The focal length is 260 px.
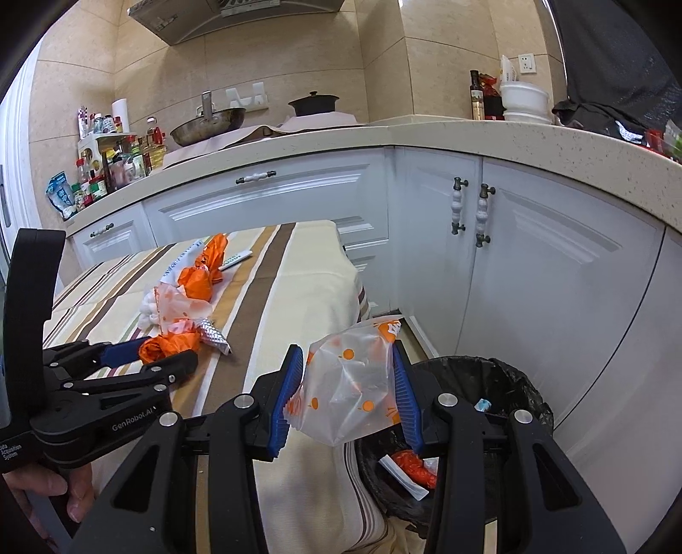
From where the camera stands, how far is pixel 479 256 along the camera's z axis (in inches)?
18.22

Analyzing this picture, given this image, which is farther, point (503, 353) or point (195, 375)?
point (503, 353)

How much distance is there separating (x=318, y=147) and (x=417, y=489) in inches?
31.30

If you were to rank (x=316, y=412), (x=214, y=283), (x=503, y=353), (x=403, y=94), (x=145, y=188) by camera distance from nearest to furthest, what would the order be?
1. (x=316, y=412)
2. (x=214, y=283)
3. (x=503, y=353)
4. (x=145, y=188)
5. (x=403, y=94)

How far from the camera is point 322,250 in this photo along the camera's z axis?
0.35 meters

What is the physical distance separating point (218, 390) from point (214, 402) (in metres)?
0.01

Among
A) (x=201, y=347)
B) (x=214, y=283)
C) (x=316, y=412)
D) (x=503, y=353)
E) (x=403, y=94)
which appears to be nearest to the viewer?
(x=316, y=412)

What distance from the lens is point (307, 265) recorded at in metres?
0.32

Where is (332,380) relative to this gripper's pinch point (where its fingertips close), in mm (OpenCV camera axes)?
(-6, 4, -21)

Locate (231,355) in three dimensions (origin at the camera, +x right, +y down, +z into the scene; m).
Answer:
(-0.093, 0.056, 0.196)

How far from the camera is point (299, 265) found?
12.69 inches

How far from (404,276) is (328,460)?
82.4 cm

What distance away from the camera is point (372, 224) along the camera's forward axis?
0.83 meters

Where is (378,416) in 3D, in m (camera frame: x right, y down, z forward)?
(0.015, 0.059, 0.108)

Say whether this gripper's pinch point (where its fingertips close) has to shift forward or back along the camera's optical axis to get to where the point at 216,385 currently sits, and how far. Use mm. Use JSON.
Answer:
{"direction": "forward", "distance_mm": 41}

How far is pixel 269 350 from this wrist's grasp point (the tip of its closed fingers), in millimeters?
94

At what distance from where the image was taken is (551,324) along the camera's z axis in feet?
0.99

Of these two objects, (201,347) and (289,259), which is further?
(289,259)

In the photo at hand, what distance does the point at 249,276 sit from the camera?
0.31 metres

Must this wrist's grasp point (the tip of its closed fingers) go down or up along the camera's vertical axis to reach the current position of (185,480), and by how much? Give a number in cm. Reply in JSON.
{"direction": "down", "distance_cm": 2.0}

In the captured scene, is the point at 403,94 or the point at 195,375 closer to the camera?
the point at 195,375

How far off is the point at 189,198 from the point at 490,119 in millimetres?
1011

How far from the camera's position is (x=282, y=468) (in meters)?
0.12

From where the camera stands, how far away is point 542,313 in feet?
1.05

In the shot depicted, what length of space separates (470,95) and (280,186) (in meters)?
0.72

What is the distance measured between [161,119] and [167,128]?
0.07 m

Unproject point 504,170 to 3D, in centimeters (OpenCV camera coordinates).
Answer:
(25.4, -18.6, 33.2)
